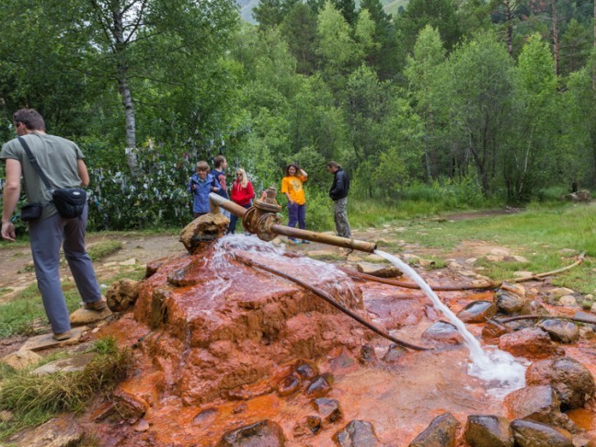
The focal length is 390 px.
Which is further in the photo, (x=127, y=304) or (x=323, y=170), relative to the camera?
(x=323, y=170)

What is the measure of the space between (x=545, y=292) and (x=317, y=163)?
1406 centimetres

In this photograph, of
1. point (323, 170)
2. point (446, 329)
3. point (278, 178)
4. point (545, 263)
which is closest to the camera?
point (446, 329)

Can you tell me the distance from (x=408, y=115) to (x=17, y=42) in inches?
863

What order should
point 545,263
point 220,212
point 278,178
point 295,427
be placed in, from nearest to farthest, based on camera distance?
point 295,427, point 220,212, point 545,263, point 278,178

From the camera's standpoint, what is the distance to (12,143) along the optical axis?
3.82 meters

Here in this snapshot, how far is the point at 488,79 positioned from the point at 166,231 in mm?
16025

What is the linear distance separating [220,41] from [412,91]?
64.3ft

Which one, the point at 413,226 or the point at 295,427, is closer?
the point at 295,427

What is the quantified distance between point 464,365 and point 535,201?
701 inches

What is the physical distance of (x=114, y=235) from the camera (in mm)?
10006

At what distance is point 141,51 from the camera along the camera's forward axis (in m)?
11.3

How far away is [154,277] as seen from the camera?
14.2 ft

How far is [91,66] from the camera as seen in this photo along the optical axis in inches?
437

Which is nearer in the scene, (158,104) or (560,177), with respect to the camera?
(158,104)

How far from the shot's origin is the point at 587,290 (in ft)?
16.7

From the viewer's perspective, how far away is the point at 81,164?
4.34 meters

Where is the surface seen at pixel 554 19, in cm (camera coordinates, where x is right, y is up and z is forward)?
(2239, 1783, 3356)

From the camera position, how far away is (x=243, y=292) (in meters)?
3.60

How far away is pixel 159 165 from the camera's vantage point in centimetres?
1134

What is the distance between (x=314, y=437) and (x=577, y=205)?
1678 centimetres

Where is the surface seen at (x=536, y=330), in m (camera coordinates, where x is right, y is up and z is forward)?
(2.21, -0.99, 3.66)

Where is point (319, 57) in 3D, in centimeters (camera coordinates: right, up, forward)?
(189, 1450, 3381)
